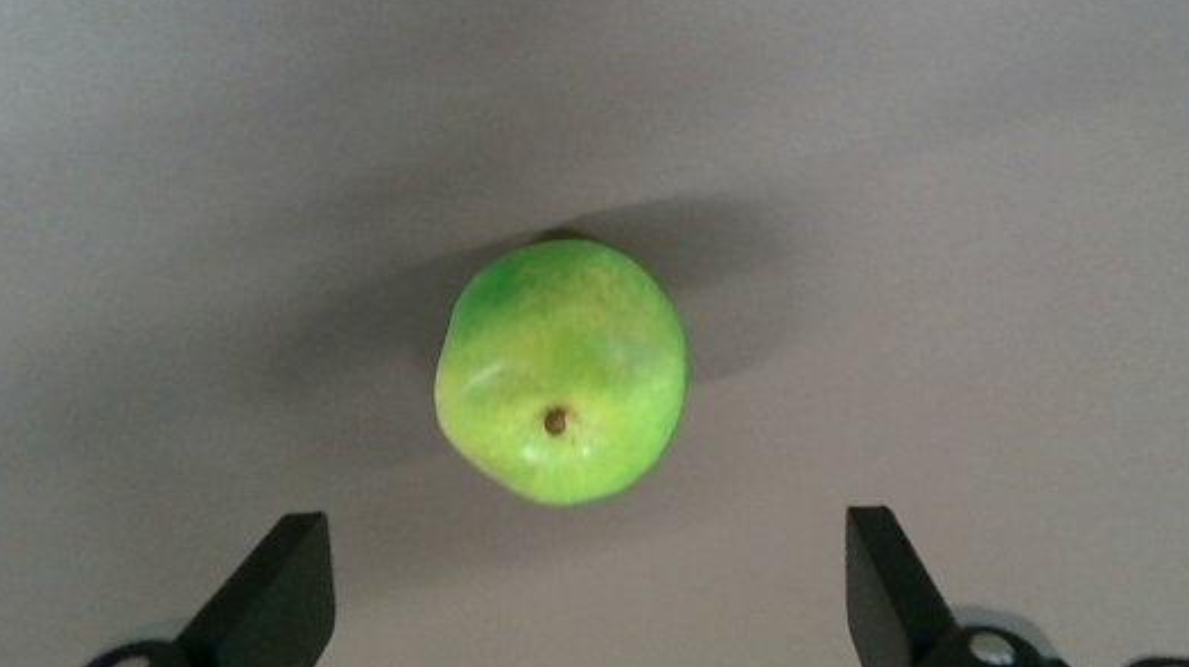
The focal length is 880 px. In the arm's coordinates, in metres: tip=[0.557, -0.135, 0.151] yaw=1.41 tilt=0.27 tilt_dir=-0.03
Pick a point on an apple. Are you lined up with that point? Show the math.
Apple: pixel (566, 367)
Spot straight below the gripper: (594, 240)
Offset right in the image ≈ -0.008 m
Offset up in the image ≈ -0.023 m
Image right, in the arm's axes = (cos(yaw), sin(yaw)) = (cos(1.41), sin(1.41)) = (0.160, 0.987)
Image up, in the arm's axes = (-sin(yaw), cos(yaw)) = (-0.987, 0.160)
Move = offset right × image right + offset up × image up = -0.008 × (0.160, 0.987) + (-0.023) × (-0.987, 0.160) = (0.021, -0.012) m
New position = tip + move = (0.557, -0.135) + (0.021, -0.012) = (0.578, -0.147) m
Distance to move = √(0.021² + (-0.012)²) = 0.024 m
Lined up (within 0.02 m)? 0.024 ≥ 0.02, so no
